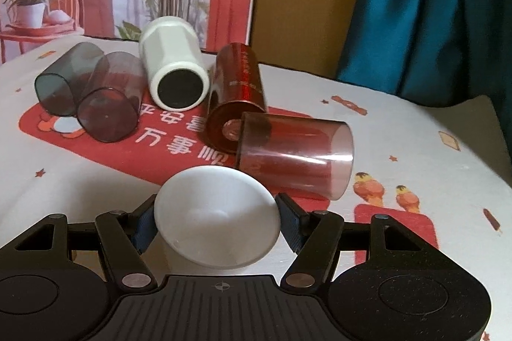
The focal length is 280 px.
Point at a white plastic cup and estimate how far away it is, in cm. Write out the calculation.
Pixel: (168, 42)
Edges: (146, 71), (201, 56)
Size in pixels = sqrt((201 - 146)^2 + (71 - 56)^2) = 57 px
True size ≈ 6.6 cm
Depth = focal length * true size / size in pixels = 280 * 6.6 / 57 = 32.4 cm
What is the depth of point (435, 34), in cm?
32.0
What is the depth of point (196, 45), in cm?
34.7
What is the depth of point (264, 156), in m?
0.20
